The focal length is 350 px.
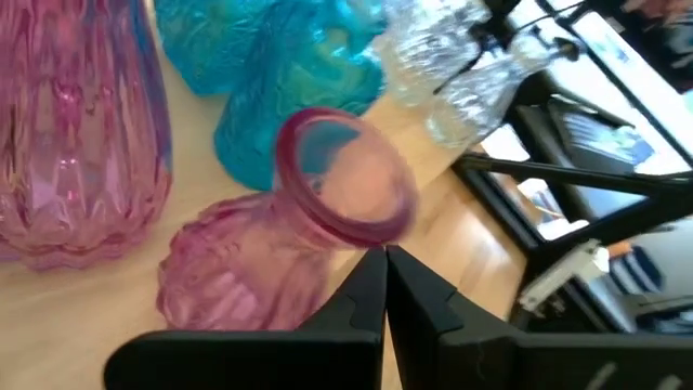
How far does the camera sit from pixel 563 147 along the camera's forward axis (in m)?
0.814

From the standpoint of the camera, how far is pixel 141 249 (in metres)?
0.150

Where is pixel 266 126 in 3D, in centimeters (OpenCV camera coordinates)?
(-3.8, -3.3, 16.2)

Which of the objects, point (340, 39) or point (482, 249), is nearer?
point (340, 39)

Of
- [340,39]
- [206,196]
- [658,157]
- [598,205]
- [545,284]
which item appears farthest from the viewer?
[658,157]

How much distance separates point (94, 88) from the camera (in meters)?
0.109

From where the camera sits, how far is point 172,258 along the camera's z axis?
0.148 meters

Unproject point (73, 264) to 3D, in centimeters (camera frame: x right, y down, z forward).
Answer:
(-10.5, 2.5, 13.1)

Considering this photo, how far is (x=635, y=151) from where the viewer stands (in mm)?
1077

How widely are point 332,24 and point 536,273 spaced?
579mm

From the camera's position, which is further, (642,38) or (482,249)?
(642,38)

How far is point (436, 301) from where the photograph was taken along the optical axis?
0.068 meters

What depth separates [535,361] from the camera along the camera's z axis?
35 mm

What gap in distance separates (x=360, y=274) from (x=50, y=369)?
0.116 metres

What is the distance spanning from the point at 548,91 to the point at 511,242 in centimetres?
42.3

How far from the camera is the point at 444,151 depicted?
0.339 m

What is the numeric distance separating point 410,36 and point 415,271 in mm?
270
